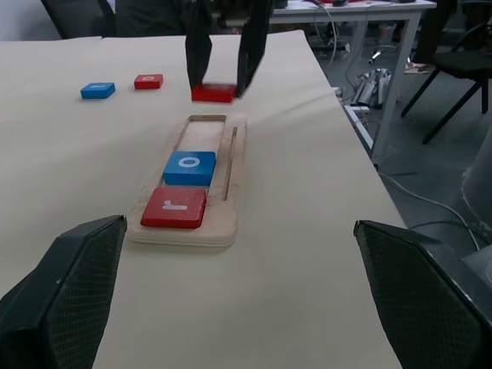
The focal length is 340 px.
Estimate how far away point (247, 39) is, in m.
0.25
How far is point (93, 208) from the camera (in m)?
0.20
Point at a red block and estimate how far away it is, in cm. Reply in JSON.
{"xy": [149, 81], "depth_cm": 38.3}
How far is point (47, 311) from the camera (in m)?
0.06
